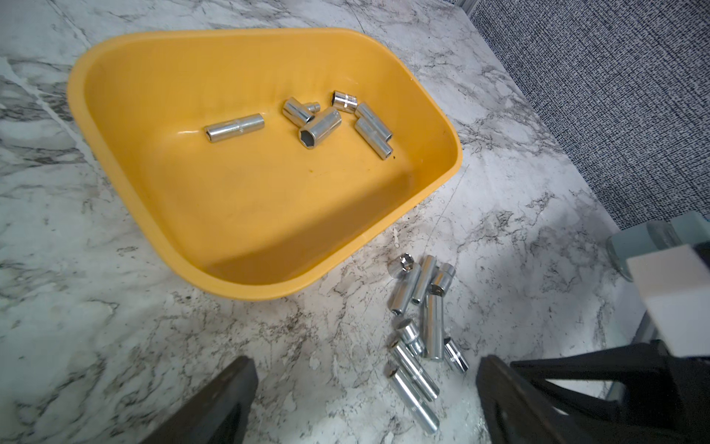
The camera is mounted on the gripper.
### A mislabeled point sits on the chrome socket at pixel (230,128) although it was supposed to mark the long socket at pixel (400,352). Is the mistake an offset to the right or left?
left

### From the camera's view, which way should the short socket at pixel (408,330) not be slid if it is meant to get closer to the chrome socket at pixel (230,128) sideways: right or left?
right

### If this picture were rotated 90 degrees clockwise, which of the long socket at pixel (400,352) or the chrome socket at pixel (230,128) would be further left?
the long socket

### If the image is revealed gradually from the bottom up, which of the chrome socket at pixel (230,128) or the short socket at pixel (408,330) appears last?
the chrome socket

